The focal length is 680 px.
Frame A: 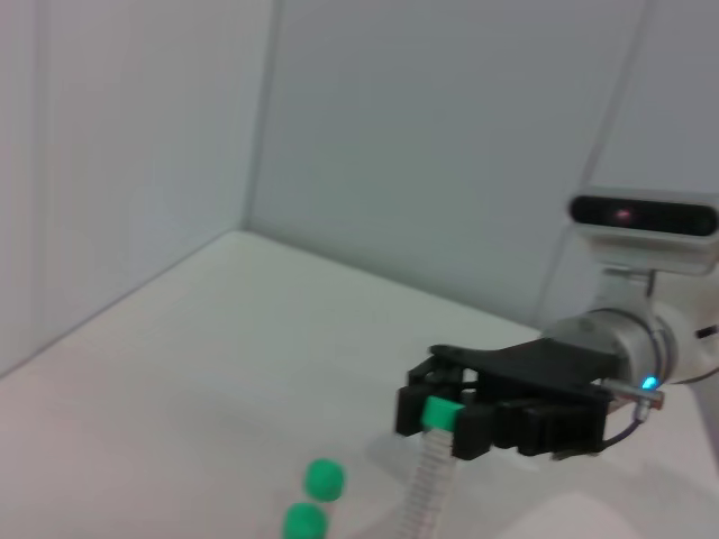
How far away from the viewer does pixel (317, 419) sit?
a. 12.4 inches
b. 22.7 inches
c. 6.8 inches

b. 22.7 inches

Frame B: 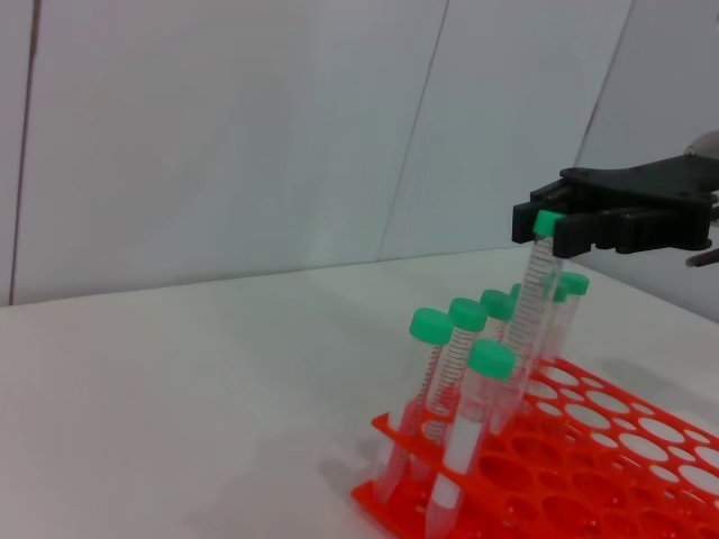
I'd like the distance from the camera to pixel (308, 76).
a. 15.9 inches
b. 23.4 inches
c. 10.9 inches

b. 23.4 inches

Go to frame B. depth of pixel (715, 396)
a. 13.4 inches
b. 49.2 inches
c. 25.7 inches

c. 25.7 inches

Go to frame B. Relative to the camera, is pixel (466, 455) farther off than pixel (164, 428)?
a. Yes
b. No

b. No

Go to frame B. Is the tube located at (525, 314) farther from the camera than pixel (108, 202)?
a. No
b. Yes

a. No

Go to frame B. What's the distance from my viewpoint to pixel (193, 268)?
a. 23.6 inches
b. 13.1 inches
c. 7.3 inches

a. 23.6 inches

